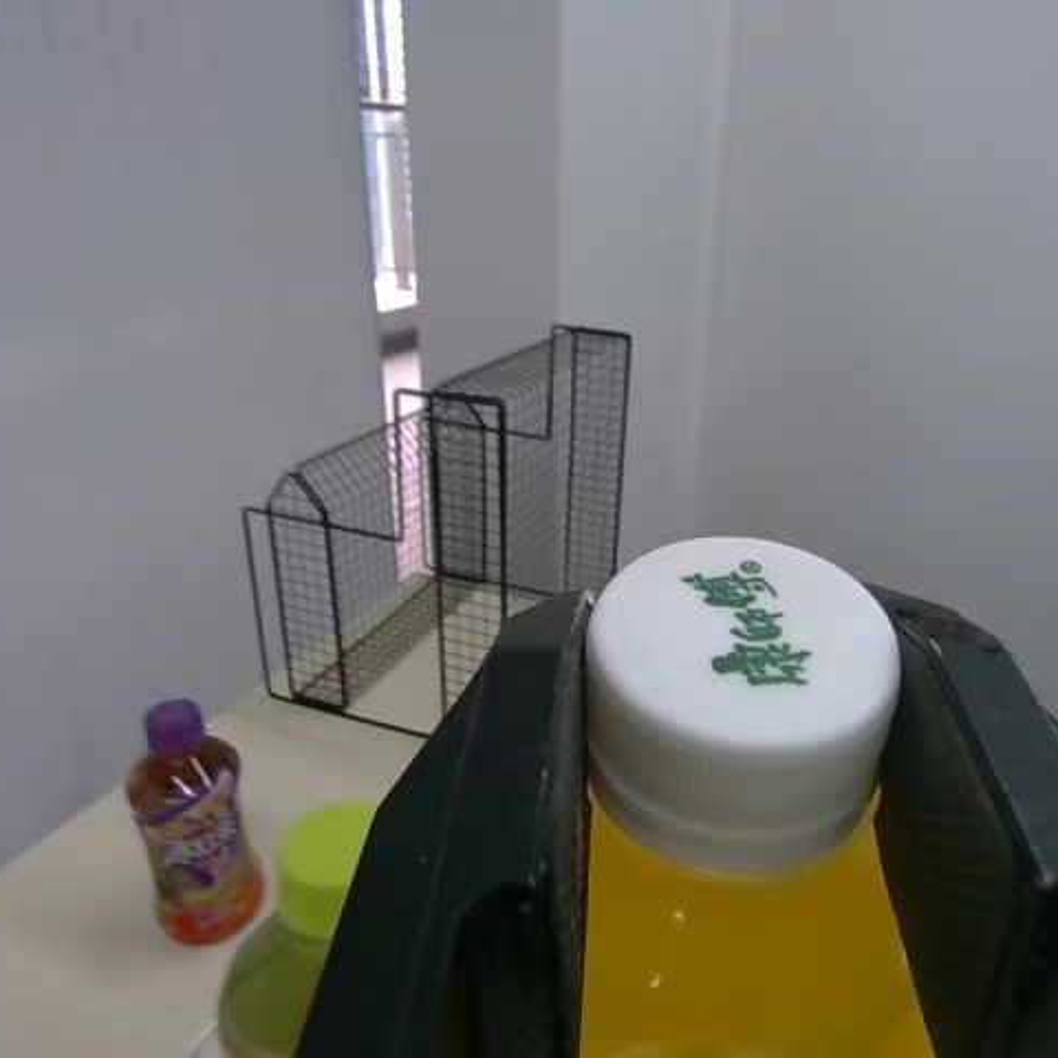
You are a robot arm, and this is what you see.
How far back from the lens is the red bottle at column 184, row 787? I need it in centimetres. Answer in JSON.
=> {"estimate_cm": 48.8}
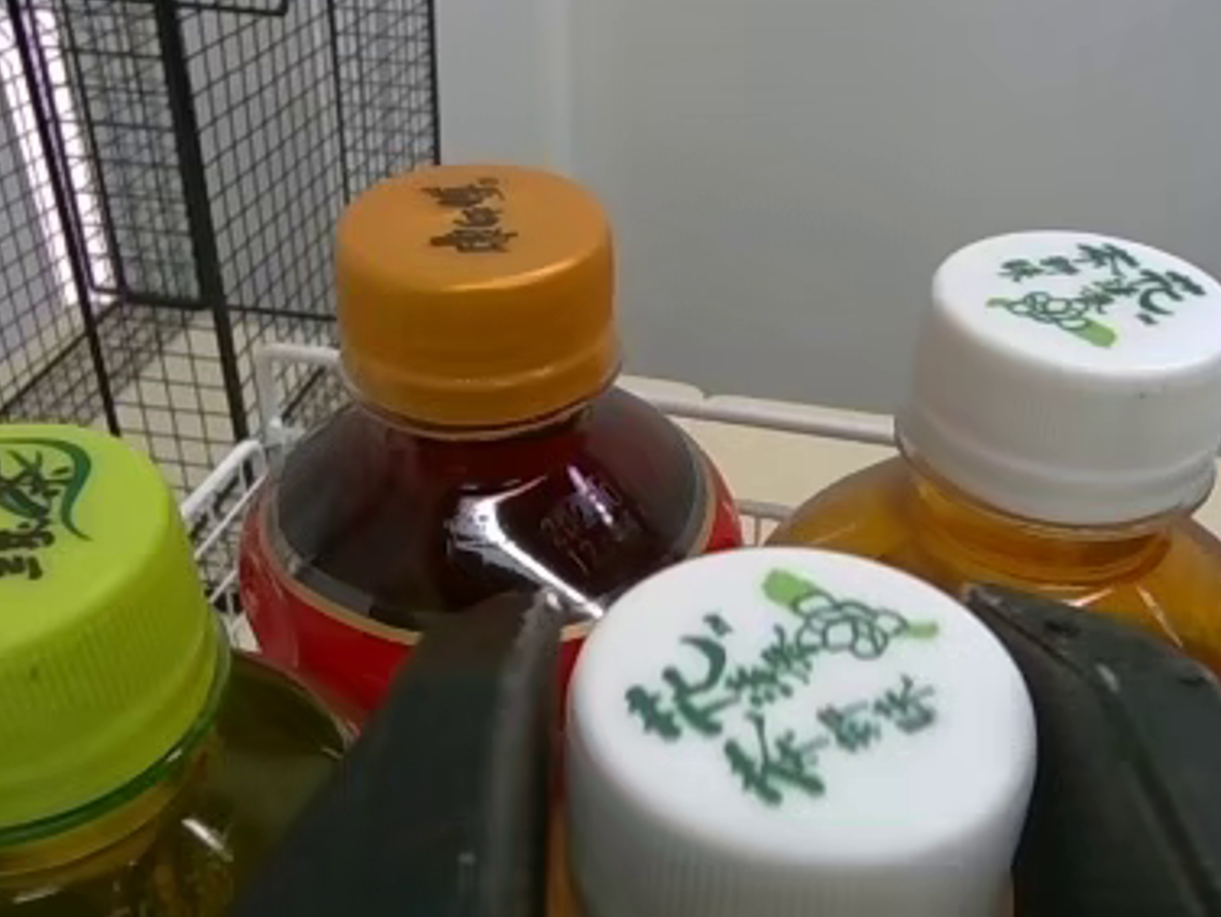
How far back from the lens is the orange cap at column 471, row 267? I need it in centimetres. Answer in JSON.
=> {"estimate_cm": 13.4}
